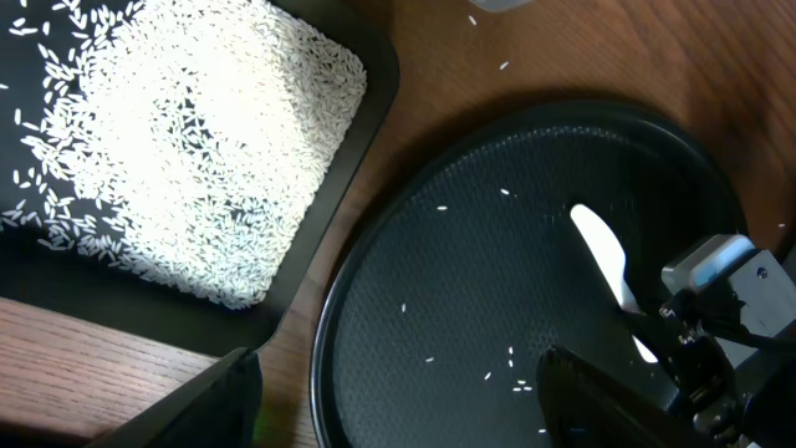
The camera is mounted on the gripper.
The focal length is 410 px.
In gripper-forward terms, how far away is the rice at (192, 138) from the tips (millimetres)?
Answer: 139 mm or so.
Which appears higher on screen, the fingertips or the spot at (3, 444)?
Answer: In the image, the fingertips appear higher than the spot at (3, 444).
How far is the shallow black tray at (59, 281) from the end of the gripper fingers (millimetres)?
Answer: About 202 mm straight-line.
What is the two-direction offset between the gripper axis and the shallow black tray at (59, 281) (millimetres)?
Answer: Move 172 mm left and 42 mm down.
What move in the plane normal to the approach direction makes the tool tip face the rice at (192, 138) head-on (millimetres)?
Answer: Go 110 mm left and 20 mm up.
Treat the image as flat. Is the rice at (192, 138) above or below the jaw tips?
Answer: The rice at (192, 138) appears above the jaw tips in the image.
